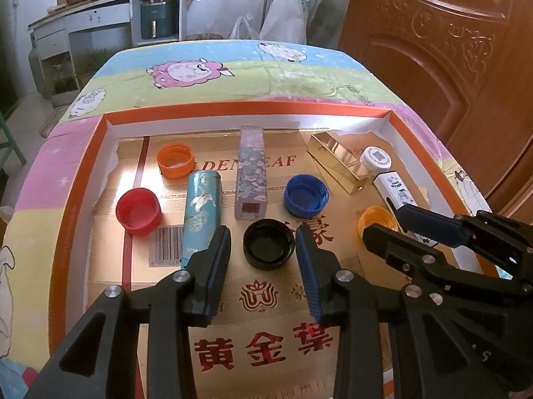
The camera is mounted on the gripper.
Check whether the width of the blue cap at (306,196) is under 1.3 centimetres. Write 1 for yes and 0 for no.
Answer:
0
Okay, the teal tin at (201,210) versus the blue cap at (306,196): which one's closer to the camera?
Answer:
the teal tin
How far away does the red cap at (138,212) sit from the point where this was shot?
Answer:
13.4 centimetres
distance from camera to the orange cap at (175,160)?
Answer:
17.5 centimetres
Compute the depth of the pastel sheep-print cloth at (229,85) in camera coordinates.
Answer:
28.7 centimetres
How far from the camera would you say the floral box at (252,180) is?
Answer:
14.9 centimetres
